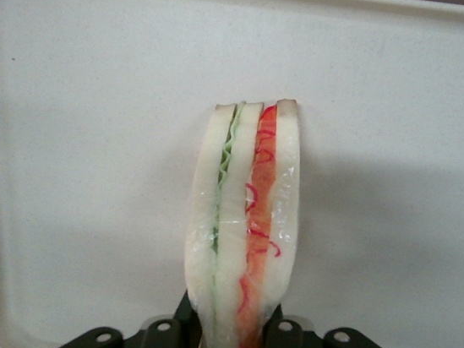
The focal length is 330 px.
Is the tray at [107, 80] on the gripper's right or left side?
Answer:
Left
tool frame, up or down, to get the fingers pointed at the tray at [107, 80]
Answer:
Up
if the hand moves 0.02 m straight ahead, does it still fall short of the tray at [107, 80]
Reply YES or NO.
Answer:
YES
